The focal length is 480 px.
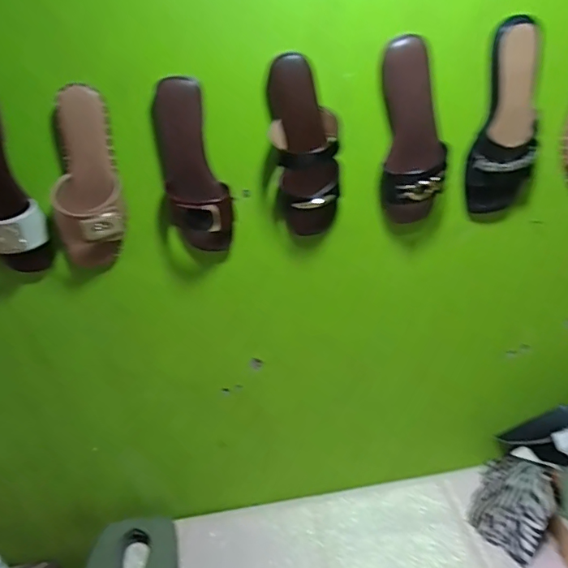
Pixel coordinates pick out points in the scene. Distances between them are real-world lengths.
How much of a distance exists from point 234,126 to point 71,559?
2.872 feet

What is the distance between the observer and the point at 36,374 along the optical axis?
2.790 feet

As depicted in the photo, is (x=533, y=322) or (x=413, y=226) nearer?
(x=413, y=226)

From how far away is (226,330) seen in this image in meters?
0.80

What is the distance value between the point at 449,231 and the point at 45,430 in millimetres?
800

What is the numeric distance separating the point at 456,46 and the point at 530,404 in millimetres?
670

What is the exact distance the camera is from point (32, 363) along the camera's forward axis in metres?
0.84

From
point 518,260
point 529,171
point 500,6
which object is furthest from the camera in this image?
point 518,260

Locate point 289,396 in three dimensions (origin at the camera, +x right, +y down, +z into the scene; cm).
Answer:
(1.0, 20.7, 88.9)

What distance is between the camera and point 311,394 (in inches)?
35.35

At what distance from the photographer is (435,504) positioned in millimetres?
928

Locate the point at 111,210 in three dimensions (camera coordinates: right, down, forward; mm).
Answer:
(-223, -95, 624)

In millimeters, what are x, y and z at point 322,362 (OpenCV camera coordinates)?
(70, 142, 876)

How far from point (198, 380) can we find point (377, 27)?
60.8 centimetres

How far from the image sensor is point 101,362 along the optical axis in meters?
0.87

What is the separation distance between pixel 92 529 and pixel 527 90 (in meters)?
1.07

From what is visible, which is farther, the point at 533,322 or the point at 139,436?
the point at 139,436

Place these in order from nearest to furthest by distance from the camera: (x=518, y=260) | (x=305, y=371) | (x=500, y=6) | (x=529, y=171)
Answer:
(x=500, y=6) → (x=529, y=171) → (x=518, y=260) → (x=305, y=371)

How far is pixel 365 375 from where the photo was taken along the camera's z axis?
0.90 m

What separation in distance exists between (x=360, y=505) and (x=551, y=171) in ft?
2.25

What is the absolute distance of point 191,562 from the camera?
33.68 inches

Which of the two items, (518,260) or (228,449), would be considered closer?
(518,260)

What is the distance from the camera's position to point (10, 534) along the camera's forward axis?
0.92 metres
